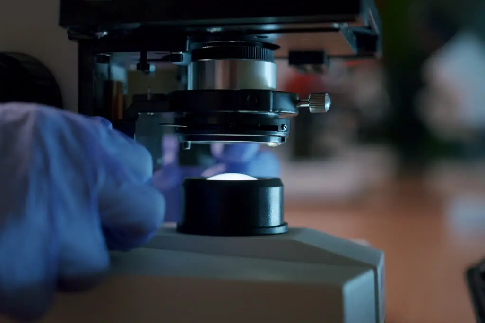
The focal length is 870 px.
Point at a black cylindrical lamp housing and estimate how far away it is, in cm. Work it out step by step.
Pixel: (232, 207)
Endpoints: (182, 207), (283, 207)
Size in pixels = 283 − 182 = 101 px
Actual size ≈ 5.0 cm
Distance = focal length × actual size ÷ size in pixels = 870 × 5.0 ÷ 101 = 43.1 cm
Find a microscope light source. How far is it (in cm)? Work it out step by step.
Pixel: (231, 176)
Endpoints: (208, 178), (257, 179)
Size in pixels = √((257 − 208)² + (179 − 178)²) = 49 px
Actual size ≈ 2.5 cm
Distance = focal length × actual size ÷ size in pixels = 870 × 2.5 ÷ 49 = 44.4 cm
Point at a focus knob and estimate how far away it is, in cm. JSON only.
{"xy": [1, 79], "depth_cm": 44.3}
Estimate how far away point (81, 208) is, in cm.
36.0
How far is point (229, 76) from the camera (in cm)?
42.9
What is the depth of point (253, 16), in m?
0.396
